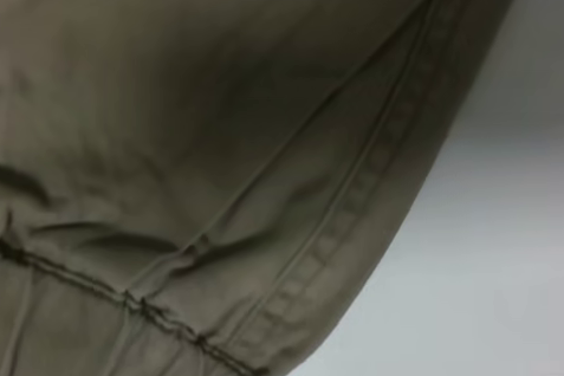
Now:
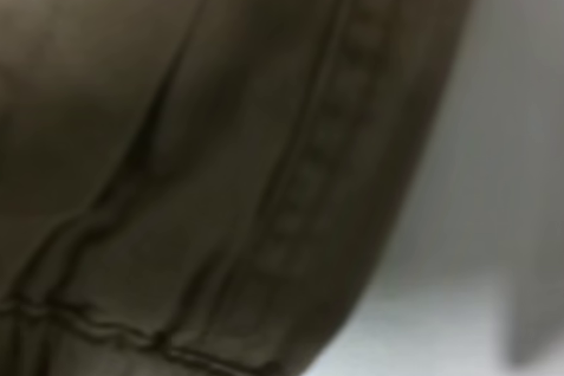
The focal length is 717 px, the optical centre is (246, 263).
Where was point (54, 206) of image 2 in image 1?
[162, 248]
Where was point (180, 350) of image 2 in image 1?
[211, 347]
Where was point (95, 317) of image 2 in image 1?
[168, 317]
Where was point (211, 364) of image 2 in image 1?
[227, 360]
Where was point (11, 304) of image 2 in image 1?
[123, 298]
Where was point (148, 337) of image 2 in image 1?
[195, 335]
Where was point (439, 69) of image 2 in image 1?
[392, 220]
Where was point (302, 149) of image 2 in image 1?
[308, 247]
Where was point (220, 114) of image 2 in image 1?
[267, 217]
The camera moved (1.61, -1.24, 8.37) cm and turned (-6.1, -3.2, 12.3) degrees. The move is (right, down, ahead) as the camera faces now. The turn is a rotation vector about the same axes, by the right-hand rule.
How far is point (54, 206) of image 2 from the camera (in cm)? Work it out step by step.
In image 1: (162, 248)
Lens distortion: small
Corrected for the turn = (162, 248) rotated by (6.1, 3.2, -12.3) degrees = (192, 186)
Parallax in x = 192 - 54 = 138 px
Pixels from centre = 192 - 246 = -54 px
Depth = (focal length * move right - pixels from centre * move ahead) / parallax = (717 * 1.61 - (-54) * 8.37) / 138 = (1154.37 - (-451.98)) / 138 = 1606.35 / 138 = 11.6 cm
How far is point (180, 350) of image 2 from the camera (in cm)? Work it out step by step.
In image 1: (211, 347)
Lens distortion: small
Corrected for the turn = (211, 347) rotated by (6.1, 3.2, -12.3) degrees = (261, 272)
Parallax in x = 261 - 180 = 81 px
Pixels from centre = 261 - 246 = 15 px
Depth = (focal length * move right - pixels from centre * move ahead) / parallax = (717 * 1.61 - 15 * 8.37) / 81 = (1154.37 - 125.55) / 81 = 1028.82 / 81 = 12.7 cm
